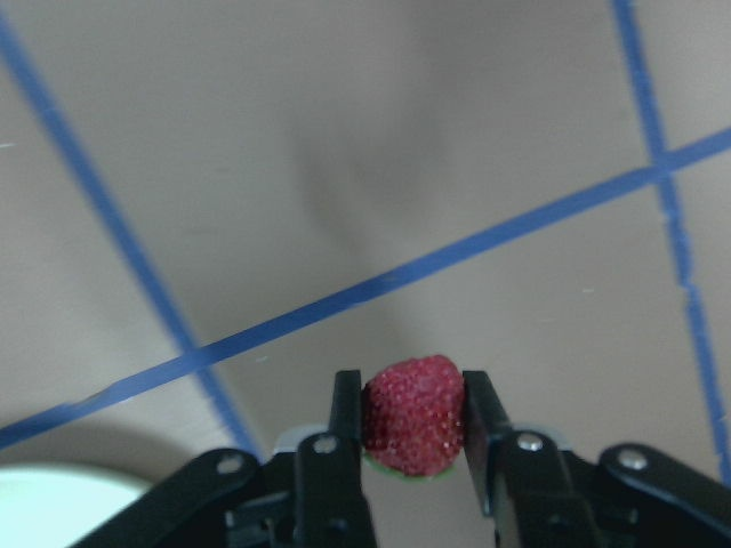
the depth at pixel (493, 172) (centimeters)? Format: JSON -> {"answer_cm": 24.0}
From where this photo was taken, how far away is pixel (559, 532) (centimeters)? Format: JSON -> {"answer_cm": 7.8}
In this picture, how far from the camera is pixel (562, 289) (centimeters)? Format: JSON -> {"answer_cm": 25.9}
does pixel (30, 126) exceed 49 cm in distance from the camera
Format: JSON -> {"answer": false}
